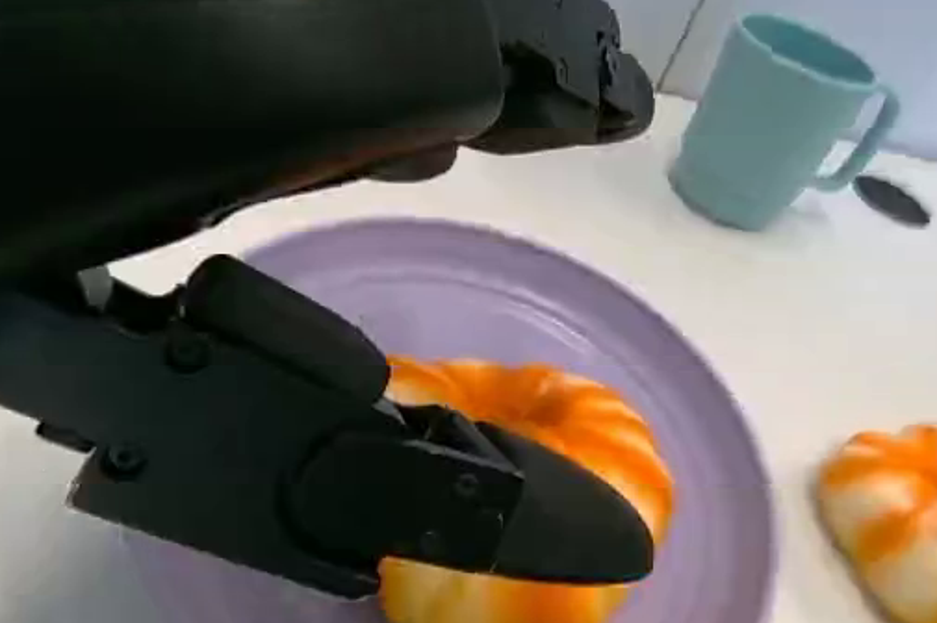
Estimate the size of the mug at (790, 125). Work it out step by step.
True size ≈ 11.0 cm
Edge pixels: (744, 229), (828, 40)
Size in the image = √((828 - 744)² + (229 - 40)²) = 207 px
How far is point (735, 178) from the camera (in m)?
0.393
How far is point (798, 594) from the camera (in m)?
0.245
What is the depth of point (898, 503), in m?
0.251
